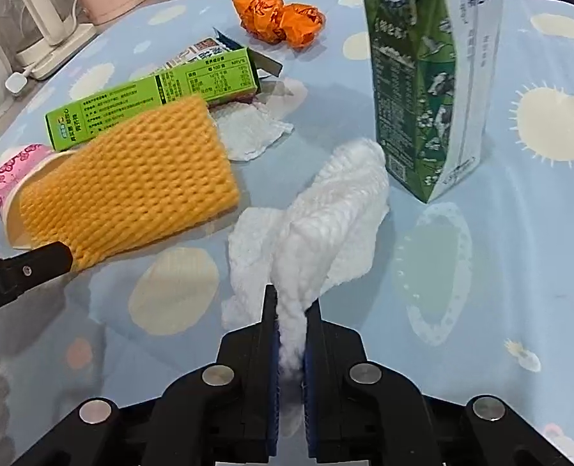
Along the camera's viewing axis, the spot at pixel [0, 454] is one hundred sixty-eight millimetres out.
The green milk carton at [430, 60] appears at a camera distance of one hundred twenty-nine millimetres.
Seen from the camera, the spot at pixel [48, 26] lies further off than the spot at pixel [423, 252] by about three hundred thirteen millimetres.
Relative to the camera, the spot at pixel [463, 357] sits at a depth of one hundred forty-nine millimetres.
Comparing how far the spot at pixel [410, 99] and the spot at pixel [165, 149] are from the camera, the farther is the spot at pixel [165, 149].
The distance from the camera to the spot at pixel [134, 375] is one hundred eighty-two millimetres.
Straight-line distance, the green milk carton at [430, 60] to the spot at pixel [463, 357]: one hundred twenty millimetres.
